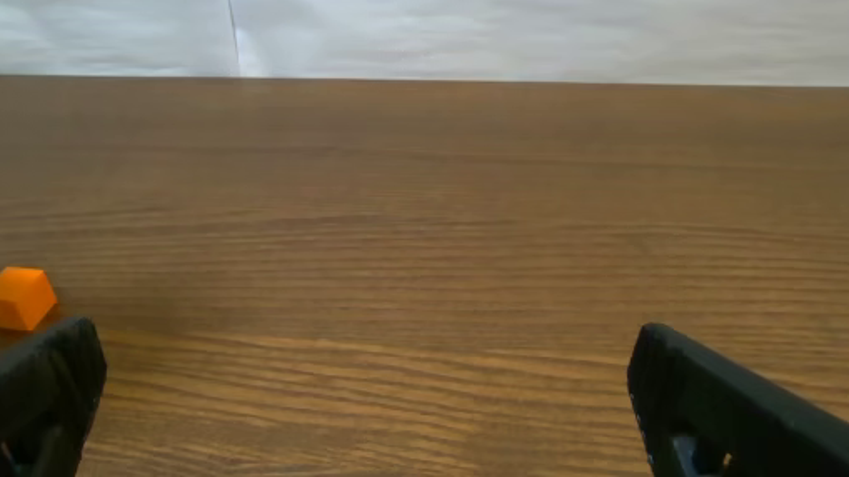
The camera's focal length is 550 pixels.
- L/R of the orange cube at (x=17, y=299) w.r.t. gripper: left
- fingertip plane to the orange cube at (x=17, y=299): 14.3 cm
